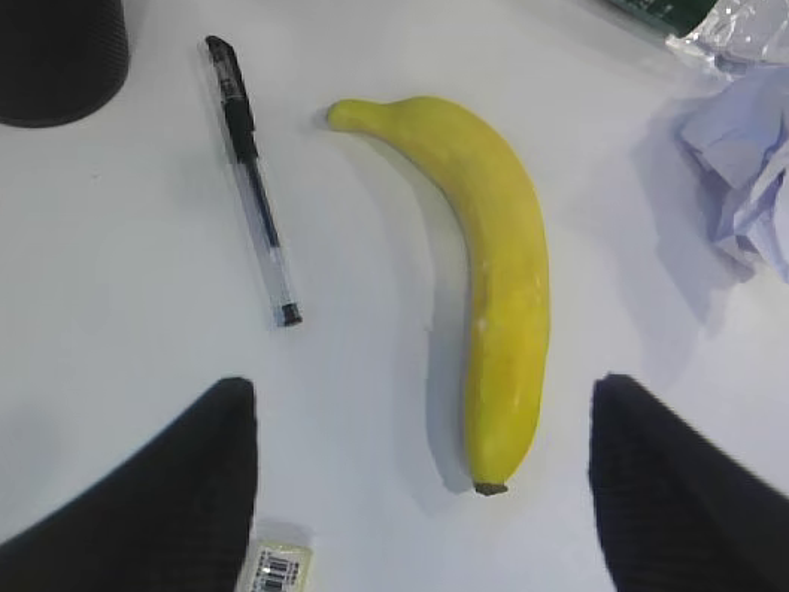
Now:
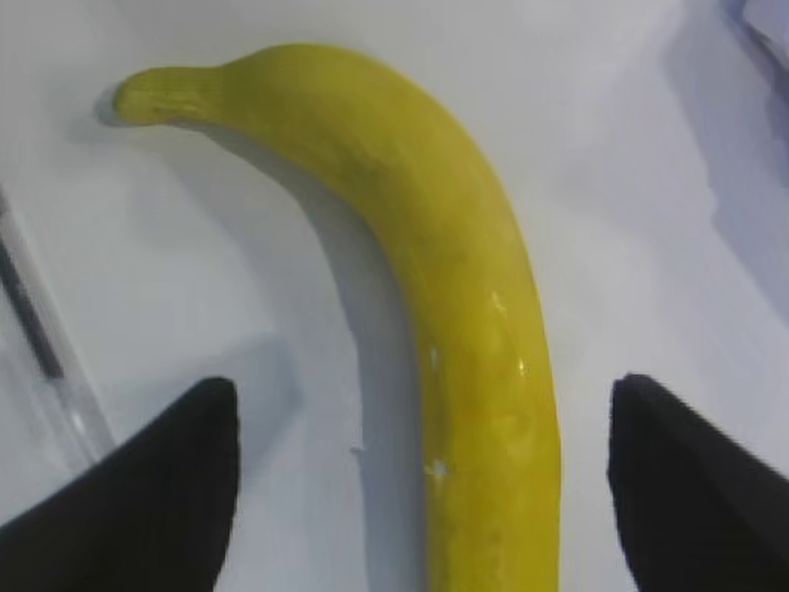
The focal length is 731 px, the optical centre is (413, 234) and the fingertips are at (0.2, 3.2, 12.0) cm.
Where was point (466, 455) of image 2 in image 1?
[499, 316]
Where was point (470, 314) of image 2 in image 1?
[509, 243]
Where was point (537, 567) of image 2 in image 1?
[531, 382]
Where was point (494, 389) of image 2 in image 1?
[519, 284]
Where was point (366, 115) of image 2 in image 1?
[465, 135]
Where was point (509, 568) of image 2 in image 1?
[515, 377]
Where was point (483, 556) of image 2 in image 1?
[502, 370]
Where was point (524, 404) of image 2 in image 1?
[536, 296]
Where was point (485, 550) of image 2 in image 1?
[503, 367]
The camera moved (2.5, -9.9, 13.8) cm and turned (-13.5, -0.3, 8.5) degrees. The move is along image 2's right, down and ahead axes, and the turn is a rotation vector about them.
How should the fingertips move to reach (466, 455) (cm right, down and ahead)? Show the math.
Match in image 1: (499, 316)
Lens distortion: small
With the camera's turn undone = (499, 316) rotated by (13.5, 0.3, -8.5) degrees = (502, 130)
Parallax in y = 130 − 455 = -325 px
Pixels from centre = 130 − 234 = -104 px
Depth = (focal length × move down − pixels from centre × move ahead) ÷ parallax = (731 × (-9.9) − (-104) × 13.8) ÷ (-325) = (-7236.9 − (-1435.2)) ÷ (-325) = -5801.7 ÷ (-325) = 17.9 cm
Right of the camera = (x − centre x) × depth ÷ focal length = (466 − 413) × 17.9 ÷ 731 = 1.3 cm
Down from the camera = (y − centre y) × depth ÷ focal length = (455 − 234) × 17.9 ÷ 731 = 5.4 cm
From the fingertips = (right, down, depth) − fingertips = (1.3, 5.4, 17.9) − (0.2, 3.2, 12.0) = (1.1, 2.2, 5.9) cm
Between the fingers? no
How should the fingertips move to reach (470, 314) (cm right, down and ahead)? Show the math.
Match in image 1: (509, 243)
Lens distortion: small
With the camera's turn undone = (509, 243) rotated by (13.5, 0.3, -8.5) degrees = (503, 53)
Parallax in y = 53 − 314 = -261 px
Pixels from centre = 53 − 234 = -181 px
Depth = (focal length × move down − pixels from centre × move ahead) ÷ parallax = (731 × (-9.9) − (-181) × 13.8) ÷ (-261) = (-7236.9 − (-2497.8)) ÷ (-261) = -4739.1 ÷ (-261) = 18.2 cm
Right of the camera = (x − centre x) × depth ÷ focal length = (470 − 413) × 18.2 ÷ 731 = 1.4 cm
Down from the camera = (y − centre y) × depth ÷ focal length = (314 − 234) × 18.2 ÷ 731 = 2.0 cm
From the fingertips = (right, down, depth) − fingertips = (1.4, 2.0, 18.2) − (0.2, 3.2, 12.0) = (1.2, -1.2, 6.2) cm
Between the fingers? no
